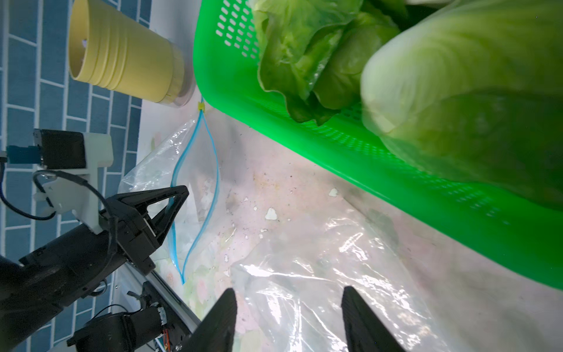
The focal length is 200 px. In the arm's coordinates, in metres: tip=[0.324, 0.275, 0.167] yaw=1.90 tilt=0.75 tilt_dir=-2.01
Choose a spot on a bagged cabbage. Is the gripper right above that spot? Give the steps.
Bagged cabbage: pixel (462, 83)
Where the gripper would land: (362, 235)
Error right in the image ≈ 0.071 m
Error up in the image ≈ 0.096 m
Image right, in the arm's axes = (cos(yaw), sin(yaw)) = (cos(1.90), sin(1.90)) = (-0.323, 0.946)
Image up, in the arm's axes = (-sin(yaw), cos(yaw)) = (-0.946, -0.323)
Move = error right × image right + error up × image up = 0.071 × (-0.323, 0.946) + 0.096 × (-0.946, -0.323) = (-0.114, 0.036) m
New position = tip + move = (0.324, 0.275) + (-0.114, 0.036) = (0.210, 0.311) m
Distance to move = √((-0.114)² + 0.036²) = 0.120 m
Lined up (within 0.02 m)? 0.120 ≥ 0.02, so no
